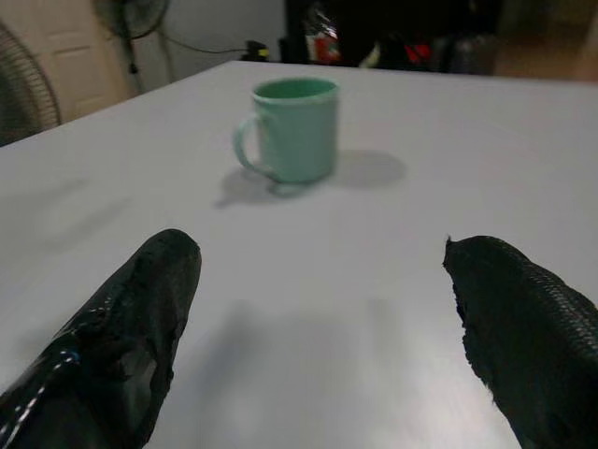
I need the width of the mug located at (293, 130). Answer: 8.9 cm.
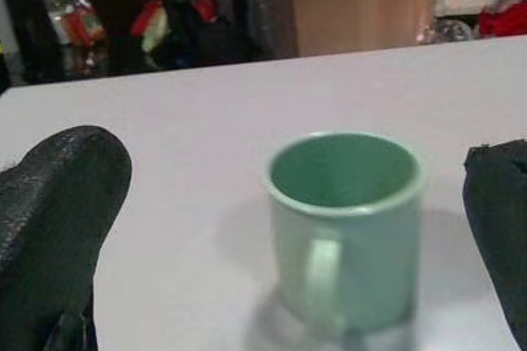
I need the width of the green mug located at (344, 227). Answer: 7.3 cm.
